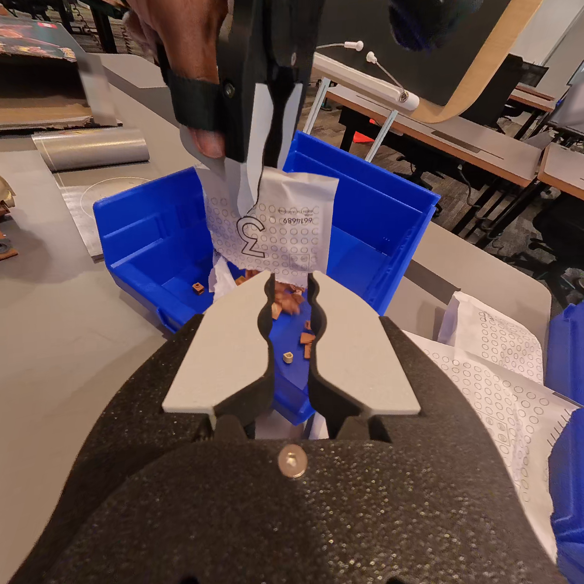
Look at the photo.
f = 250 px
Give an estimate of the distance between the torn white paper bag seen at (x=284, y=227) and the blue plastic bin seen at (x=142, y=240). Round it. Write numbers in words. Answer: Thirteen centimetres
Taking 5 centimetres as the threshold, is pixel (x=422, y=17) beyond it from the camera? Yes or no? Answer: Yes
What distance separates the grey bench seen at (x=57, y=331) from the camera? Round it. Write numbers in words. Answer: Twenty-two centimetres
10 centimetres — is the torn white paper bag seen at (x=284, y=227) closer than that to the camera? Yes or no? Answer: No
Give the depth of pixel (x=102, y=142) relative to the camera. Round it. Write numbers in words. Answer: Thirty-five centimetres
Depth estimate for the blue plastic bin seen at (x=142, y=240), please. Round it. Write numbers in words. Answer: Twenty-two centimetres
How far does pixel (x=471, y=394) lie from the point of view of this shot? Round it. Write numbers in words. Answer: Twenty-one centimetres
